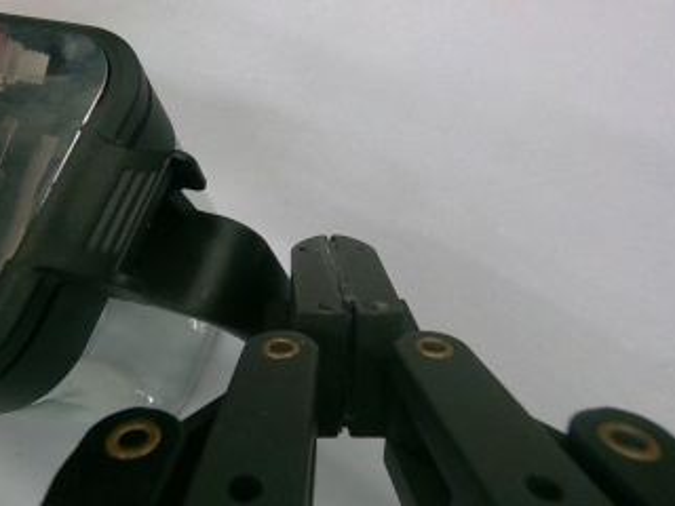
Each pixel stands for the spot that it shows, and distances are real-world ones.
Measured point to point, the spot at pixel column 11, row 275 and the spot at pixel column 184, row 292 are three centimetres apart.
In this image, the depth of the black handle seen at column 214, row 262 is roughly eight centimetres.
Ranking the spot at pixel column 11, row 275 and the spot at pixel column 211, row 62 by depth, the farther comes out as the spot at pixel column 211, row 62.
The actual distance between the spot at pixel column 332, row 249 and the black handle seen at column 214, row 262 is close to three centimetres.
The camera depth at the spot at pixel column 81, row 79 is nine centimetres.
